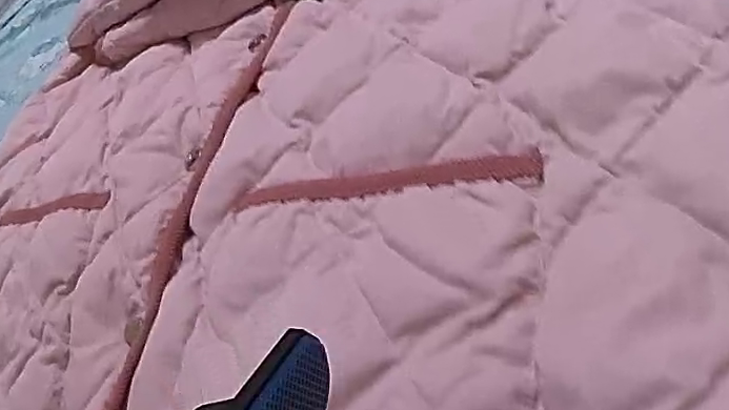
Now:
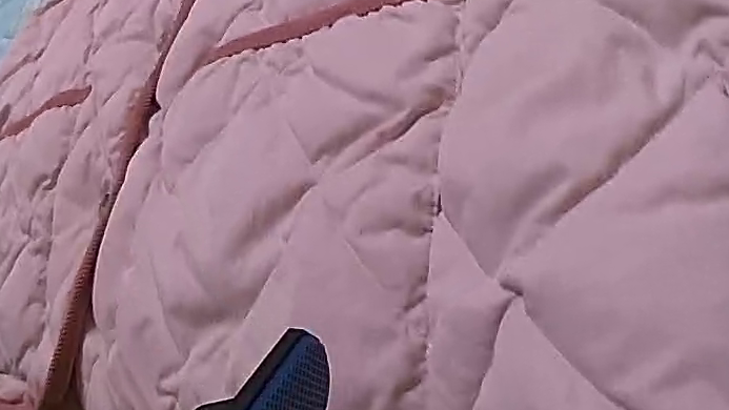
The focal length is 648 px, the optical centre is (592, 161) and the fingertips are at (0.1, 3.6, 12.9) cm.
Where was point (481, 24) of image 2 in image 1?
[562, 217]
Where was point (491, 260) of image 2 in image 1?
out of view
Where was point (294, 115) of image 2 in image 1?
[365, 282]
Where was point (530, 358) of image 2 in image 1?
out of view
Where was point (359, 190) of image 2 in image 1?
[454, 381]
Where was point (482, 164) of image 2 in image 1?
[586, 370]
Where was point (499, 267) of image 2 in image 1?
out of view
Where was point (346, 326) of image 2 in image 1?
out of view
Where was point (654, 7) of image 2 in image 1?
out of view
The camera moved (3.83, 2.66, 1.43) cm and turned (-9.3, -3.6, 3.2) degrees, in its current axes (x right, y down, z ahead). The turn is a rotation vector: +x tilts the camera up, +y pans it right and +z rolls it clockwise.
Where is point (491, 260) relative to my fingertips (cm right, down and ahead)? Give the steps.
In image 1: out of view, so can't triangulate
Estimated depth ≈ 14.4 cm
Right of the camera = (x - centre x) × depth / focal length = (491 - 592) × 14.4 / 648 = -2.2 cm
Down from the camera = (y - centre y) × depth / focal length = (260 - 161) × 14.4 / 648 = 2.2 cm
Offset = (right, down, depth) - fingertips = (-2.2, 2.2, 14.4) - (0.1, 3.6, 12.9) = (-2.3, -1.4, 1.5) cm
Between the fingers? no
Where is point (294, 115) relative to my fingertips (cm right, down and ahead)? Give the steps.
In image 1: (365, 282)
Lens distortion: too large to triangulate
Estimated depth ≈ 19.6 cm
Right of the camera ≈ -9.8 cm
Down from the camera ≈ -1.5 cm
Offset = (right, down, depth) - fingertips = (-9.8, -1.5, 19.6) - (0.1, 3.6, 12.9) = (-9.9, -5.1, 6.7) cm
Between the fingers? no
